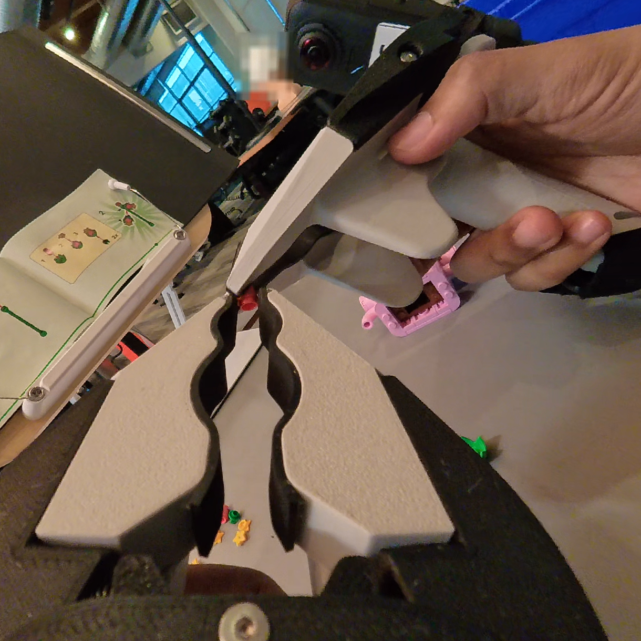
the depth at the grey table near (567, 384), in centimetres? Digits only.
21.0
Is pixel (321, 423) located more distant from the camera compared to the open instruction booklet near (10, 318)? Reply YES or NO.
NO
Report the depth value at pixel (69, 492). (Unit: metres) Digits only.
0.063
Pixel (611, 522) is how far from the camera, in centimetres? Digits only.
16.0
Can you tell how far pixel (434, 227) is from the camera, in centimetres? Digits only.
15.4
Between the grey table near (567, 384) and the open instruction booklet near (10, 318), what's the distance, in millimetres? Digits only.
370
